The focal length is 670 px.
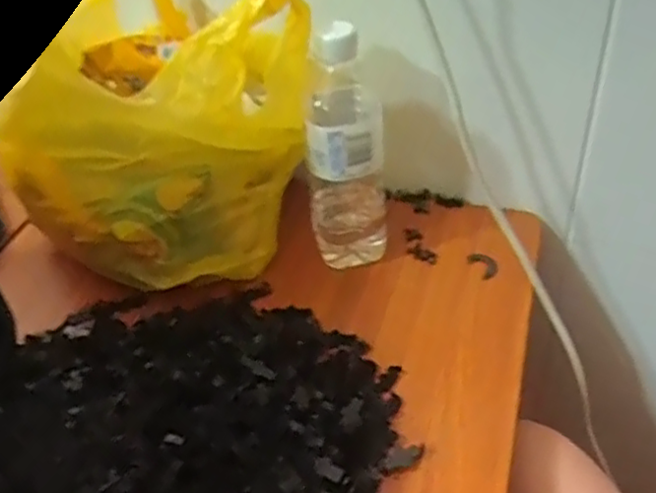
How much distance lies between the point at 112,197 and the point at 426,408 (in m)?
0.30

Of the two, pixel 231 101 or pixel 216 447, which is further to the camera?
pixel 231 101

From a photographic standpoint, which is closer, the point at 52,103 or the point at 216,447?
the point at 216,447

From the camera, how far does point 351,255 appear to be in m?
0.62

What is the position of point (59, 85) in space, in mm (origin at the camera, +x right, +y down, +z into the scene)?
(-187, -112, 470)

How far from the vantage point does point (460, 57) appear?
24.39 inches

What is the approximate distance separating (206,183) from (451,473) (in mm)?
290

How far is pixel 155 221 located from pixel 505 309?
11.92 inches

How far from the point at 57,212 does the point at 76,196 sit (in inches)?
1.16

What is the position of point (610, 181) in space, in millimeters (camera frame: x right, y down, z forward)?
(334, -76, 797)

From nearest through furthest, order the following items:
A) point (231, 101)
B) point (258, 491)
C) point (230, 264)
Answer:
point (258, 491) < point (231, 101) < point (230, 264)

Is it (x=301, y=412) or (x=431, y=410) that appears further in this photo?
(x=431, y=410)

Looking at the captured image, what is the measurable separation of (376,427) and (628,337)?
1.345 feet

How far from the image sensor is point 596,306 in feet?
2.39

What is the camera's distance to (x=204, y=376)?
1.513ft

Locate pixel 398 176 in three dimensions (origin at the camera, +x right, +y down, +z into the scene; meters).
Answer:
(0.071, -0.070, 0.681)

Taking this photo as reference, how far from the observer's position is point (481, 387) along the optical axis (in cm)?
52.2

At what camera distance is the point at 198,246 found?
0.58 m

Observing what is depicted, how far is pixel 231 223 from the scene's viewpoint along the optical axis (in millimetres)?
594

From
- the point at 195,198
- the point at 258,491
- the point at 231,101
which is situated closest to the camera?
the point at 258,491

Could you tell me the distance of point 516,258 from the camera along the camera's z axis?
1.914 ft

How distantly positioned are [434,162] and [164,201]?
0.24 metres

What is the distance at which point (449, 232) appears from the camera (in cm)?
63.5
